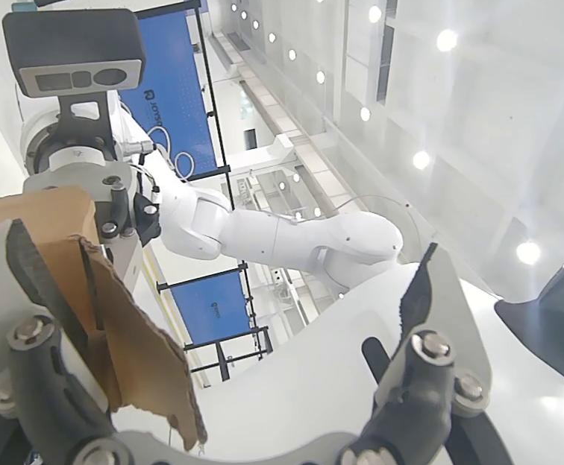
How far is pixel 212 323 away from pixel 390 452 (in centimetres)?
417.7

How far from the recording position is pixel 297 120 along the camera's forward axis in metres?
7.14

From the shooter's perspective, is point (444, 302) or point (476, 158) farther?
point (476, 158)

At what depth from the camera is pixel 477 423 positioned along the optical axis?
77mm

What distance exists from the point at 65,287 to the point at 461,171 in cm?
504.9

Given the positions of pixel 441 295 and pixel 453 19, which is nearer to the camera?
pixel 441 295

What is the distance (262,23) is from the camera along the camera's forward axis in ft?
23.47

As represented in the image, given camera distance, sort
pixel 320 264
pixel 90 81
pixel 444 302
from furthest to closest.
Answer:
pixel 320 264
pixel 90 81
pixel 444 302

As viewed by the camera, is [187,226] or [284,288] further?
[284,288]

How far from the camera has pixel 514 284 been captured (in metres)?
4.47

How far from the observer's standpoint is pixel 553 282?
46.5cm

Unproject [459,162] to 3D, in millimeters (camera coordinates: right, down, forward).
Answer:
(2176, -860, 4610)

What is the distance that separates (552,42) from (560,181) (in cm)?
134.4

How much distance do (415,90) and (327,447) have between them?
552.4cm

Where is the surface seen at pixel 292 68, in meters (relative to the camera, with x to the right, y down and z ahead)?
(0.200, -3.220, 7.023)

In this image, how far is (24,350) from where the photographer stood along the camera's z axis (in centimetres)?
6.6

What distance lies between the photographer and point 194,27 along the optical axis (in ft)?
9.95

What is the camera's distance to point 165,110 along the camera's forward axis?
2.97 metres

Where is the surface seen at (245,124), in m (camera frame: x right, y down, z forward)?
(-0.713, -2.083, 6.857)

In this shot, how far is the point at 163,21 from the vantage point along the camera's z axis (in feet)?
8.39

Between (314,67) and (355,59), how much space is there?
1132 millimetres

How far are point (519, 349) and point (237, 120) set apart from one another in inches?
272.62

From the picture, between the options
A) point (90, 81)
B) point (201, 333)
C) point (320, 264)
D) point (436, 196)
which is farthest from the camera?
point (436, 196)
